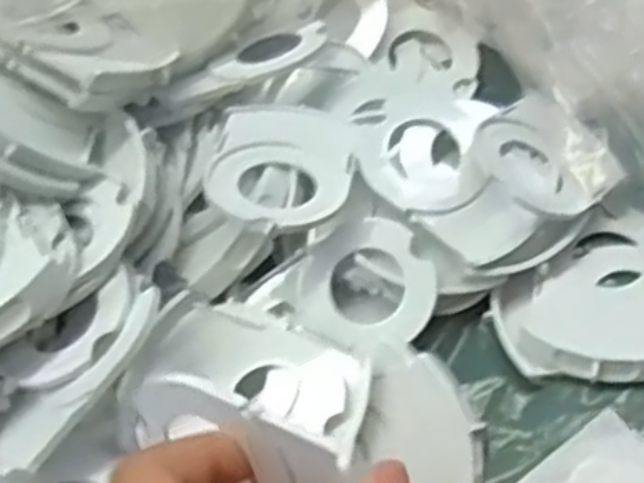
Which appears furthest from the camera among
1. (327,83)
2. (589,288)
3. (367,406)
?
(327,83)

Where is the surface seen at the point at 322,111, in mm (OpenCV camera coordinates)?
(0, -55, 397)

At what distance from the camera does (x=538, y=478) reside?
0.33m

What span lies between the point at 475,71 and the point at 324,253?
0.12 meters

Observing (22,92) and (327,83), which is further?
(327,83)

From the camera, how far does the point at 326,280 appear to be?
0.37 meters

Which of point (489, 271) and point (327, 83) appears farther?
point (327, 83)

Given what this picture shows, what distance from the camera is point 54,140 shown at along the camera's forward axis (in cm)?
36.7

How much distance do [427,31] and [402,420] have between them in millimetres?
194

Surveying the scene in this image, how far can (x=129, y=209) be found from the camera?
1.145 feet

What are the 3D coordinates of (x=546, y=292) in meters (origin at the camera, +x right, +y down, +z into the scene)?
(0.088, 0.020, 0.359)

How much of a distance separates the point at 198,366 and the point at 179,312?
0.02 meters

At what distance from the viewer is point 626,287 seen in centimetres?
36.1

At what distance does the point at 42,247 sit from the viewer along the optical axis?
0.33 m

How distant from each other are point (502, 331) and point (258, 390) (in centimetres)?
9.5

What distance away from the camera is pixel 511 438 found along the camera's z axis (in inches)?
13.34

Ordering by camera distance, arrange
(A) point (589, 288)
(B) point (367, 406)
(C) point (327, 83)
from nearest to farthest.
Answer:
1. (B) point (367, 406)
2. (A) point (589, 288)
3. (C) point (327, 83)

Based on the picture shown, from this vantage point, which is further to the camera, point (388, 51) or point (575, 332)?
point (388, 51)

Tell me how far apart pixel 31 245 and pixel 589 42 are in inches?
8.80

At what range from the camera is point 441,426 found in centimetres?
33.0

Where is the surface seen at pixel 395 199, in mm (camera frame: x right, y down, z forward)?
(29, -16, 362)

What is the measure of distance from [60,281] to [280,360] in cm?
8.0

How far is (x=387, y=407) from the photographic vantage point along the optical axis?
33.5 cm
